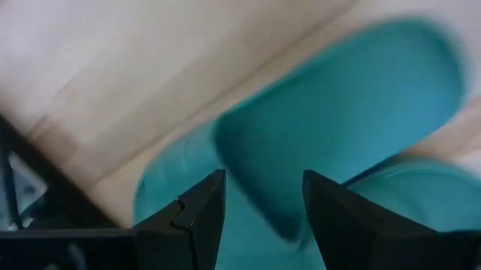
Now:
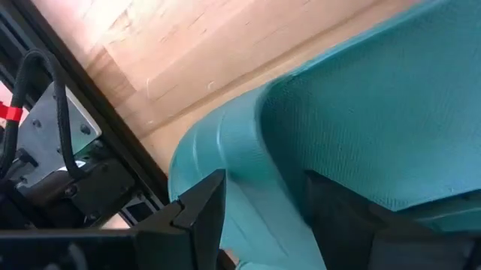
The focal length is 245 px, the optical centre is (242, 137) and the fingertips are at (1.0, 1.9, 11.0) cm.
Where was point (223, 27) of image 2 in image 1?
[160, 87]
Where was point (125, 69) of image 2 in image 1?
[68, 130]
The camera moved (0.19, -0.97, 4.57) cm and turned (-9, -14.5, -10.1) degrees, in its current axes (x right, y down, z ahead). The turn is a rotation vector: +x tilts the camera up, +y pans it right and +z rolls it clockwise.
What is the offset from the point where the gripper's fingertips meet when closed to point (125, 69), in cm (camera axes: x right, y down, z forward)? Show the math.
In image 1: (68, 130)
Lens distortion: small
Corrected for the turn = (68, 130) rotated by (9, 14.5, 10.1) degrees = (152, 72)
Disparity in x = 152 - 125 = 27 px
Pixels from centre = 152 - 242 = -90 px
Depth = (focal length × move right - pixels from centre × move ahead) / disparity = (245 × 0.19 - (-90) × 4.57) / 27 = (46.55 - (-411.3)) / 27 = 457.85 / 27 = 17.0 cm
Right of the camera = (x - centre x) × depth / focal length = (125 - 242) × 17.0 / 245 = -8.1 cm
Down from the camera = (y - centre y) × depth / focal length = (69 - 137) × 17.0 / 245 = -4.7 cm
From the fingertips = (right, down, depth) - fingertips = (-8.1, -4.7, 17.0) - (1.0, 1.9, 11.0) = (-9.1, -6.6, 6.0) cm
Would closing now pinch that exact spot? no
